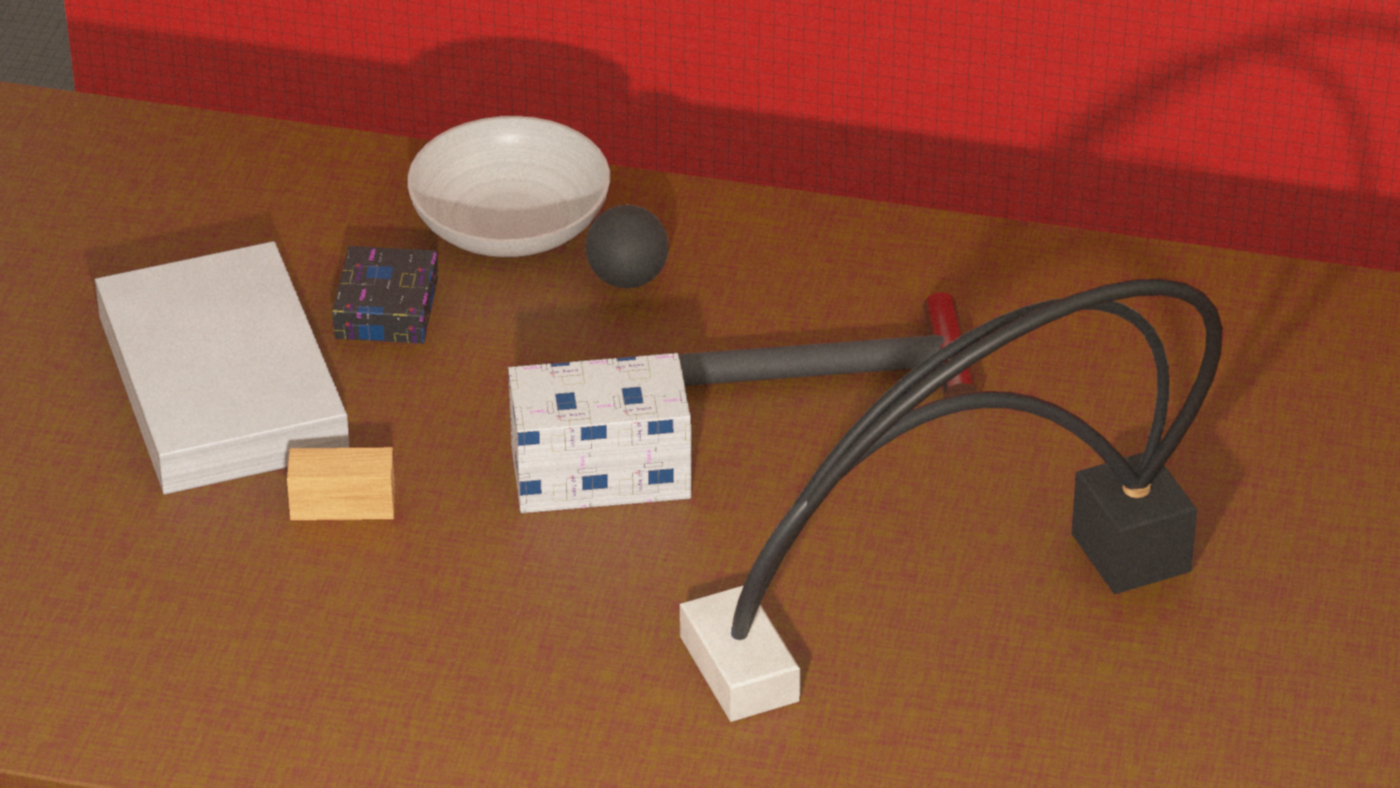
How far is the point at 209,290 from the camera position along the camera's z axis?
136.59 inches

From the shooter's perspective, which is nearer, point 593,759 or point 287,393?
point 593,759

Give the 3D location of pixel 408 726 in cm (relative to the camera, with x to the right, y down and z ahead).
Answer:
(-20.9, 23.9, 316.5)

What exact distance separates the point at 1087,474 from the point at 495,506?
0.449 metres

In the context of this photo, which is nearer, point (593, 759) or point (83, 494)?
point (593, 759)

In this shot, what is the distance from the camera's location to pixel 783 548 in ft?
10.229

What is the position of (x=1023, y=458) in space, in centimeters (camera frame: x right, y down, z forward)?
(24.8, 4.9, 338.0)

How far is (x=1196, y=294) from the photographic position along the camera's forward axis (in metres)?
3.085

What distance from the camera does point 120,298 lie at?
3462 millimetres

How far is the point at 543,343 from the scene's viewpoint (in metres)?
3.483

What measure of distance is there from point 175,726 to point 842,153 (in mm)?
988

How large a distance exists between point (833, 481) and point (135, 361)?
0.626 meters

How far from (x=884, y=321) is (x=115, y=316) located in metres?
0.606

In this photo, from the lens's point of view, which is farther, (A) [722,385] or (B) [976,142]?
(B) [976,142]

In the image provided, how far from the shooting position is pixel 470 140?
362.9 centimetres

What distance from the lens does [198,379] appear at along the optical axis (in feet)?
11.119

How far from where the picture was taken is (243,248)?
3509 mm
